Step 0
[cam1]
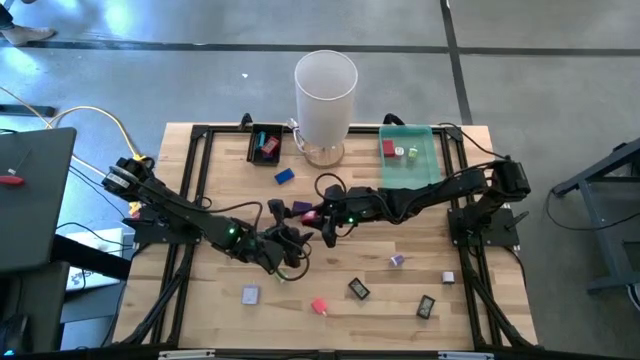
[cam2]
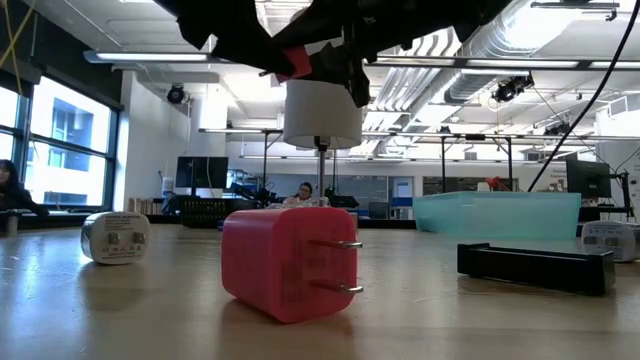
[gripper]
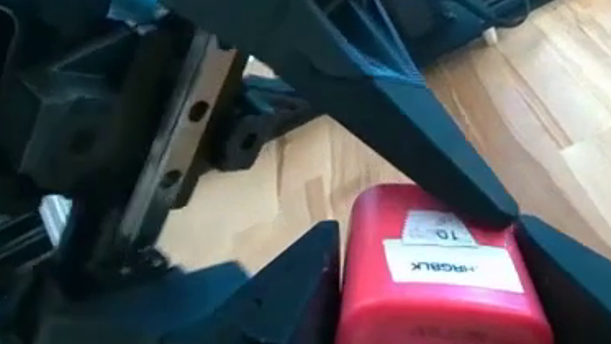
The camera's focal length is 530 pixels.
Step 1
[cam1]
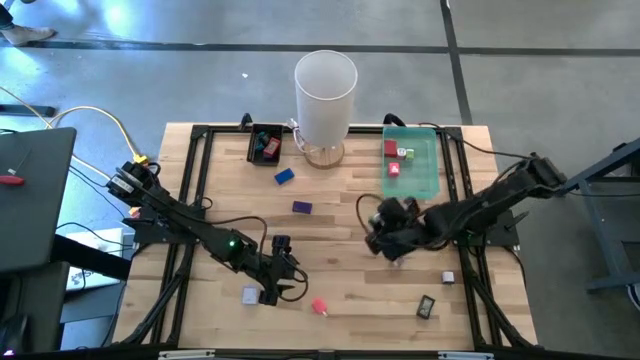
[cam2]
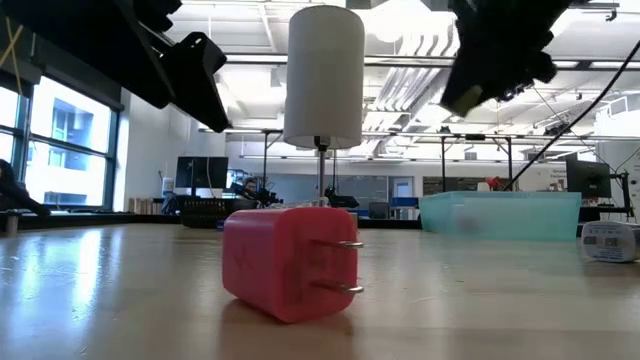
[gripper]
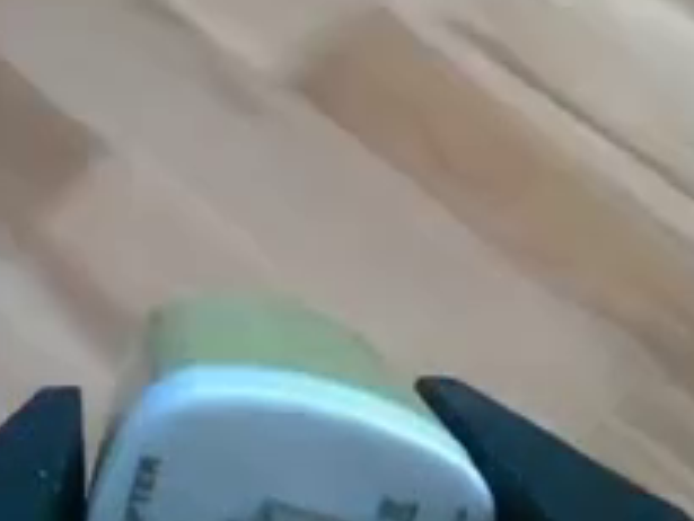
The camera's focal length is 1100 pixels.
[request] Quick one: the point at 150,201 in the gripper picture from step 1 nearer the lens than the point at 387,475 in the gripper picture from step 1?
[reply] no
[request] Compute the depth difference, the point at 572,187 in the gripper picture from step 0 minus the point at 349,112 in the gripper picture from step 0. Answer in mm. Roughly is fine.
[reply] 217
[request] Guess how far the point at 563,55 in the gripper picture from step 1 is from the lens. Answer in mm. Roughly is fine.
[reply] 307
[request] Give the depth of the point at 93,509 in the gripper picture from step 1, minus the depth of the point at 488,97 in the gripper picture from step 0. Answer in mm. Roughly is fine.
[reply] -336
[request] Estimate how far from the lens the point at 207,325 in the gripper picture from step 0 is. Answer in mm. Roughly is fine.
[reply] 67
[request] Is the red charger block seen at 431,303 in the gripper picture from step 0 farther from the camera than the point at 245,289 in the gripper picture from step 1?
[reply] no
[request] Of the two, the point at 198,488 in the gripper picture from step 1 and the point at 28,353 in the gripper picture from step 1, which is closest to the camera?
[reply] point at 198,488 in the gripper picture from step 1
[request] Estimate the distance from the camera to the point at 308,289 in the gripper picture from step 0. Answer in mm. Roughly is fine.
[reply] 76
